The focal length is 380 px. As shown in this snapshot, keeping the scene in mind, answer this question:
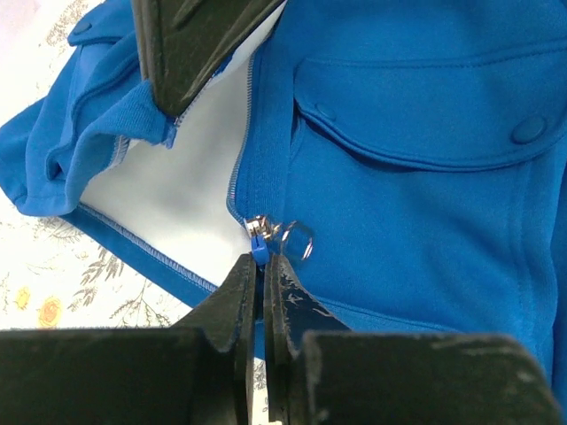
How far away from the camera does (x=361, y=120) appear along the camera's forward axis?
244 mm

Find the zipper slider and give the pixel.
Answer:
(264, 227)

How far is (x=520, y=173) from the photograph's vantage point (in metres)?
0.189

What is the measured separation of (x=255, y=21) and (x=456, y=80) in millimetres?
131

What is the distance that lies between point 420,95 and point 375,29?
0.064m

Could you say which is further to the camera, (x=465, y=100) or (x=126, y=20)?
(x=126, y=20)

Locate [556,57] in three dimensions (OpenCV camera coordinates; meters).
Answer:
(0.136, -0.077, 0.192)

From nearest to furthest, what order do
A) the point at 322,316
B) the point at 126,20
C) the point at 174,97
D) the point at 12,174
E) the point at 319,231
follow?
the point at 322,316
the point at 174,97
the point at 319,231
the point at 126,20
the point at 12,174

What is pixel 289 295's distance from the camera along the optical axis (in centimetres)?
10.0

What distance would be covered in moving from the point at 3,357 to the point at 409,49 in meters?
0.269

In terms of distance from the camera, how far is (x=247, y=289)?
0.104 m

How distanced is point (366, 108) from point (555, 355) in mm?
167

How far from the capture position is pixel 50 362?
31mm

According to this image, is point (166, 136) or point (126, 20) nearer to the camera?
point (166, 136)

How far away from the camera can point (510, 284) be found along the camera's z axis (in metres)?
0.180

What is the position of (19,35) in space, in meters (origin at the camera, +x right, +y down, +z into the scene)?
(-0.318, -0.212, 0.444)

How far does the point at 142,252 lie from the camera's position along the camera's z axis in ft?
0.989

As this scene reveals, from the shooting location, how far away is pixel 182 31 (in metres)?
0.153
